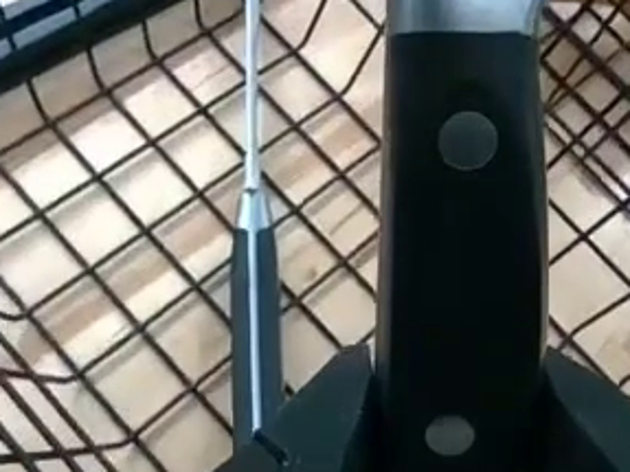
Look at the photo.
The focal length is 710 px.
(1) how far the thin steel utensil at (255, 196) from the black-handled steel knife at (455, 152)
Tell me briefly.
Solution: Roughly 19.9 cm in a straight line.
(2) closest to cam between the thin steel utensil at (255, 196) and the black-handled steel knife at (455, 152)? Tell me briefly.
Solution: It looks like the black-handled steel knife is nearer.
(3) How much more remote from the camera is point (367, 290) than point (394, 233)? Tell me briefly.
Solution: 20.2 cm farther.
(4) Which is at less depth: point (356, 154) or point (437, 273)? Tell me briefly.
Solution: Point (437, 273) sits closer.
